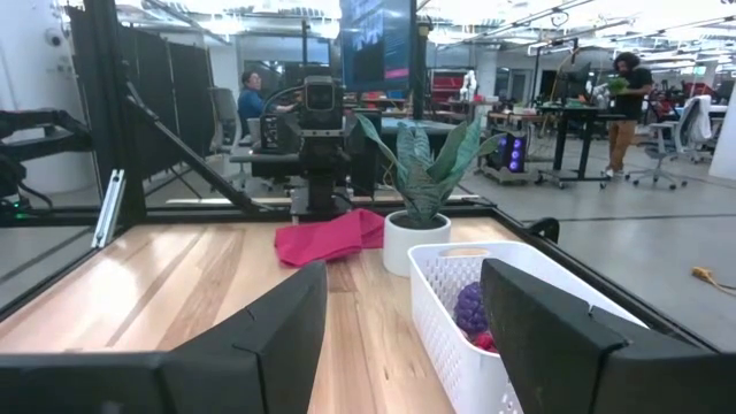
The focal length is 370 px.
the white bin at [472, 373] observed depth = 10.4 inches.
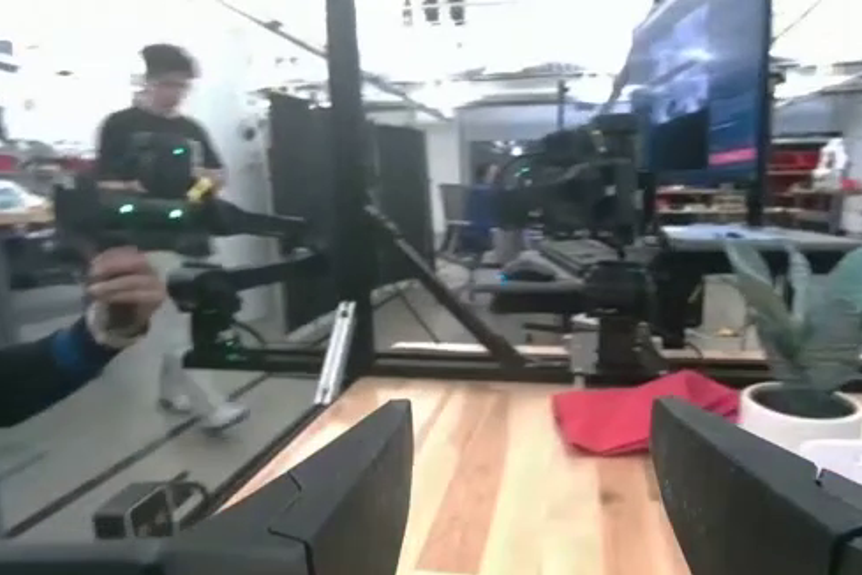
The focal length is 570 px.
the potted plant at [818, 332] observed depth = 17.9 inches.
